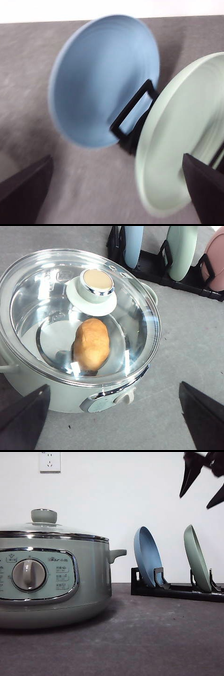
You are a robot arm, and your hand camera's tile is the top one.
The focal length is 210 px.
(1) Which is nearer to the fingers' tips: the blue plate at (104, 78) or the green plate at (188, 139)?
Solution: The green plate.
